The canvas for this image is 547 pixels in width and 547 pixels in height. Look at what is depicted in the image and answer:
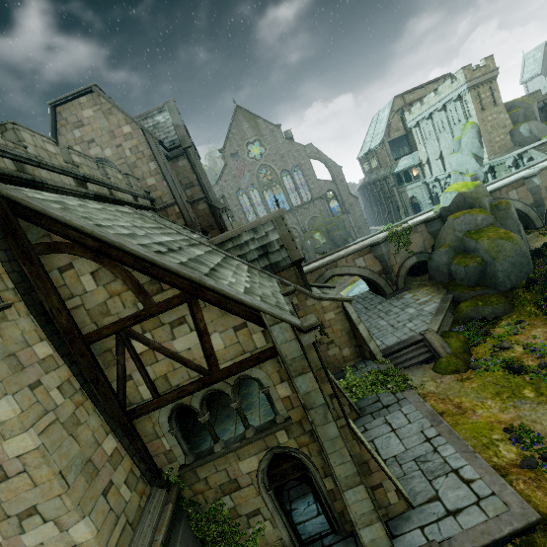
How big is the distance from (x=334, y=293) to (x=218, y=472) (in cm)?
1343

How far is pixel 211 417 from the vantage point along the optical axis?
11.9 meters

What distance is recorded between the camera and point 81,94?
823 inches

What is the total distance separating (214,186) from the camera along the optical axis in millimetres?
57132

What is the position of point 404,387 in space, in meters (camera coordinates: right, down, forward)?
(6.20, 5.40, 14.75)

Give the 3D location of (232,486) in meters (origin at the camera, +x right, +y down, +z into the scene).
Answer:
(-1.20, 6.30, 9.32)

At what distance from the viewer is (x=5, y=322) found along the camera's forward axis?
7.09 m

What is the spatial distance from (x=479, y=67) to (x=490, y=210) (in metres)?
22.8

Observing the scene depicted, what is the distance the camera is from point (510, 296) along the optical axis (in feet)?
64.8

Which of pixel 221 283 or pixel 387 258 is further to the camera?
pixel 387 258

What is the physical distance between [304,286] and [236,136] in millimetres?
45584

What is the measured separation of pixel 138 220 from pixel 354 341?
44.2 ft

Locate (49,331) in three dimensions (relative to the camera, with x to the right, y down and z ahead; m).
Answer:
(-5.65, 1.47, 8.12)

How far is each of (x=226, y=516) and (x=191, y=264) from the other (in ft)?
25.2

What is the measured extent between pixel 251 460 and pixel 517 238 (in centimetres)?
2096

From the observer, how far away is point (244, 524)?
9511 millimetres

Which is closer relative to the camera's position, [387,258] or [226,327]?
[226,327]

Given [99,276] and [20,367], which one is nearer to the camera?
[20,367]

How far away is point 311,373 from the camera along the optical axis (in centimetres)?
875

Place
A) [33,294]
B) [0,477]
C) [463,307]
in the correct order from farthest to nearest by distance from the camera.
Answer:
[463,307], [33,294], [0,477]

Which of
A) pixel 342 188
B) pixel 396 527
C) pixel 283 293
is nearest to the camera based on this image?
pixel 396 527

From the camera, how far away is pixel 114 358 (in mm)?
8595

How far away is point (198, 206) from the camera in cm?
2530
